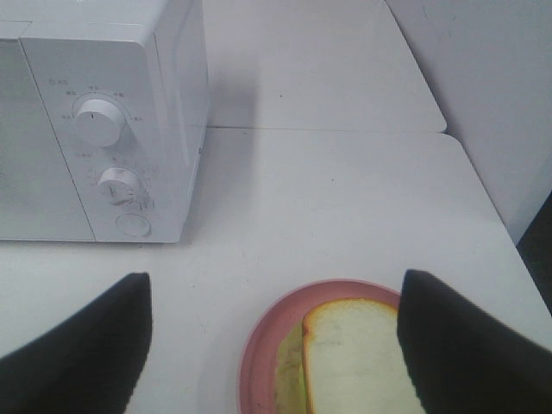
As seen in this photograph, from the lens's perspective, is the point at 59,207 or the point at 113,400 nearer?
the point at 113,400

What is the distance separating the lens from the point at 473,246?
1.717 feet

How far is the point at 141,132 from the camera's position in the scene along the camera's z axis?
0.384m

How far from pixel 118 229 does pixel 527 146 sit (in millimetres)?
480

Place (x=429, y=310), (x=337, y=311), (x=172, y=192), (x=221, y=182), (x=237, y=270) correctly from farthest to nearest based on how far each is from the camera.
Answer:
(x=221, y=182) → (x=237, y=270) → (x=172, y=192) → (x=337, y=311) → (x=429, y=310)

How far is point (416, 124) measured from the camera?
2.314 ft

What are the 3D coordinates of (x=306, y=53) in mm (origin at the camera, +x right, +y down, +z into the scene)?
(62, -276, 876)

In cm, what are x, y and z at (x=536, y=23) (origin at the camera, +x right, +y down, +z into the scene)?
(30.0, -19.2, 50.2)

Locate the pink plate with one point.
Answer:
[254, 354]

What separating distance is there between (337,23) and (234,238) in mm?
670

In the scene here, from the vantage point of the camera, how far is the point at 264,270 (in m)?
0.484

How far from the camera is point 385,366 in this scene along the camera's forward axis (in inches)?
13.93

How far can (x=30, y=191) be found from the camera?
435 millimetres

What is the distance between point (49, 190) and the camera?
43.3cm

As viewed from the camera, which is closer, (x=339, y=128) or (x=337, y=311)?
(x=337, y=311)

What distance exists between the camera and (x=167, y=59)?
1.327 ft

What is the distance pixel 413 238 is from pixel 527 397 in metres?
0.481

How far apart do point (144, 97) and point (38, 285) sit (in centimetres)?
25.0
